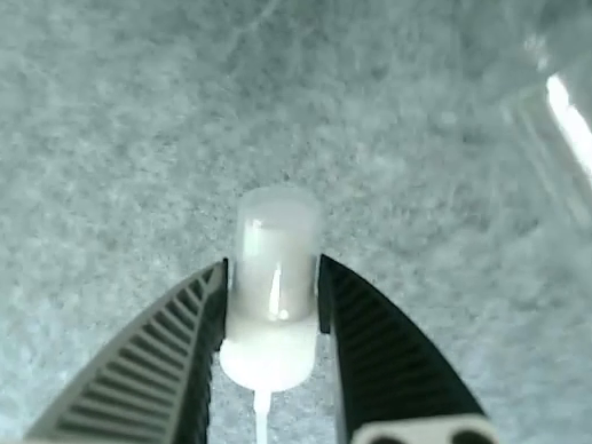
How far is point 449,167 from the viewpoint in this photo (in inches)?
7.77

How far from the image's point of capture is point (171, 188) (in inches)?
8.32

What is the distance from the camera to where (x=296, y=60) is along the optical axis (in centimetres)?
18.7

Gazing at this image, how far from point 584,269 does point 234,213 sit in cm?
14.3

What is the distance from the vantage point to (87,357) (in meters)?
0.25

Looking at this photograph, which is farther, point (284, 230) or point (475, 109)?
point (475, 109)

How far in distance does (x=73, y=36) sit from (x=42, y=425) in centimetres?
15.6

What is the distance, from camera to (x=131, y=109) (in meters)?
0.20

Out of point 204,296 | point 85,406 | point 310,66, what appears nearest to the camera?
point 85,406

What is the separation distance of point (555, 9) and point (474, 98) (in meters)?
0.04

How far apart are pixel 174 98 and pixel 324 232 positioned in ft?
0.26

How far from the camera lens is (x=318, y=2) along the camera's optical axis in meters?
0.18

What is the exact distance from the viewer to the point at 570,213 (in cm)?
20.1

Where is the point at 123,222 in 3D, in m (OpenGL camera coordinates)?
(-0.074, 0.000, -0.220)

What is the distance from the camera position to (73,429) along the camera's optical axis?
81mm

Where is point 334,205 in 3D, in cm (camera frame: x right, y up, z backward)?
(1.6, 0.7, -20.7)

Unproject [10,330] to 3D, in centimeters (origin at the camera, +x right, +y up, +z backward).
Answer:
(-13.7, -5.2, -24.9)

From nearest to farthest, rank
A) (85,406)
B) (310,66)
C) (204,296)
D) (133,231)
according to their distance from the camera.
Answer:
(85,406) < (204,296) < (310,66) < (133,231)

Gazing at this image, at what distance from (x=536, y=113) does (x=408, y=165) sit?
1.93 inches

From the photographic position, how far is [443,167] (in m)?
0.20

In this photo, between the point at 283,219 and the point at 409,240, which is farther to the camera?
the point at 409,240

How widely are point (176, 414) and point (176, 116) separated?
13.8 cm
